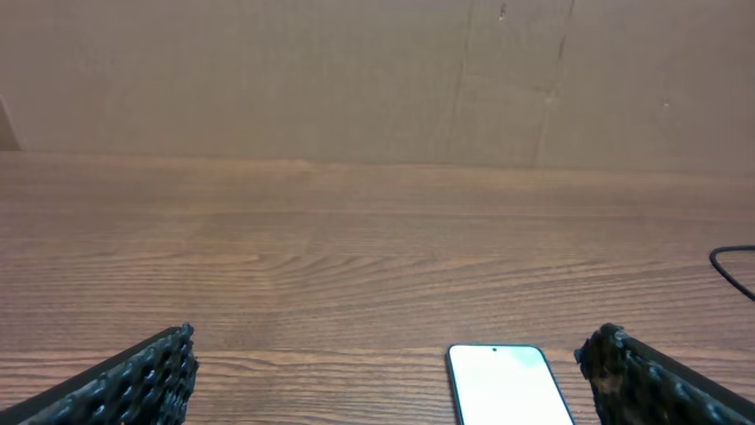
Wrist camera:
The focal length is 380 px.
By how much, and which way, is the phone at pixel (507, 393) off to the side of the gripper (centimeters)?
9.2 centimeters to the right.
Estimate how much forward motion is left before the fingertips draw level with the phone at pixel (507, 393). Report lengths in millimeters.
114 millimeters.
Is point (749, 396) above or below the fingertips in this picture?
Below.
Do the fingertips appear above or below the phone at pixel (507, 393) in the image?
Above.
